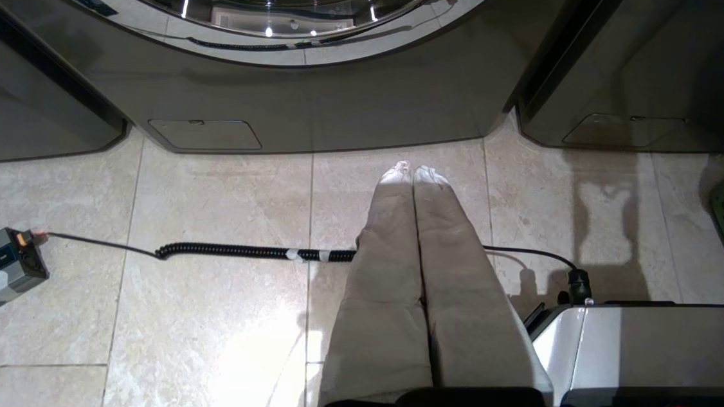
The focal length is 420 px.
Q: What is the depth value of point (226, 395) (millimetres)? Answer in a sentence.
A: Seen from the camera, point (226, 395) lies at a depth of 698 millimetres.
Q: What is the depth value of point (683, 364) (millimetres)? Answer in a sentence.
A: Seen from the camera, point (683, 364) lies at a depth of 470 millimetres.
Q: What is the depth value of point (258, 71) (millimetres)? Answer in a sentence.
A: Seen from the camera, point (258, 71) lies at a depth of 561 millimetres.
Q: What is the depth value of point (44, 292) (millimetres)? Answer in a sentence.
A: Seen from the camera, point (44, 292) lies at a depth of 763 millimetres.
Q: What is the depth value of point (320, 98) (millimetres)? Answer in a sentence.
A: Seen from the camera, point (320, 98) lies at a depth of 631 millimetres.
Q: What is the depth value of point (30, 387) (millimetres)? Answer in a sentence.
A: Seen from the camera, point (30, 387) lies at a depth of 713 millimetres.
